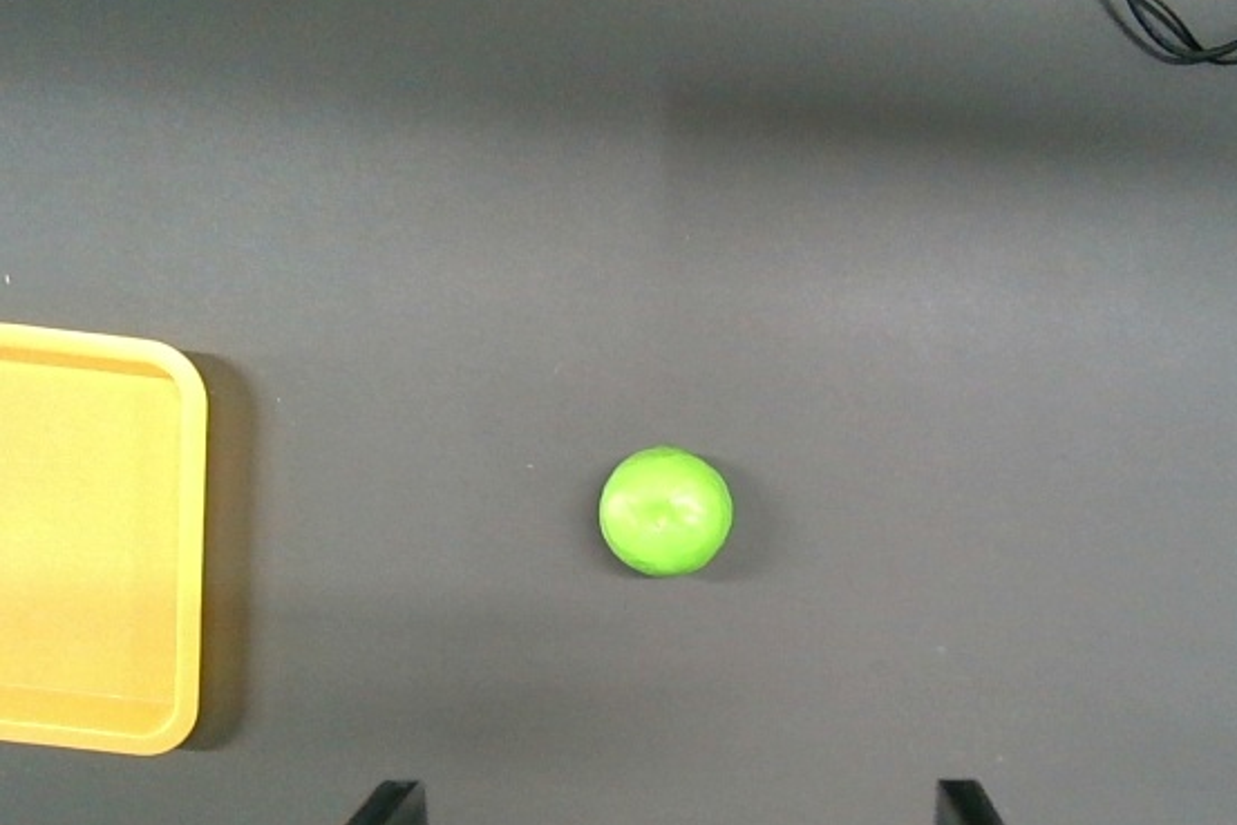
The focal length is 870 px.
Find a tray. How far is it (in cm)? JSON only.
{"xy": [101, 412], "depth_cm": 54.7}
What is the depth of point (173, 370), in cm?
52.1
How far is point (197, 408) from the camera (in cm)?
52.4
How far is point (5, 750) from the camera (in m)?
0.583
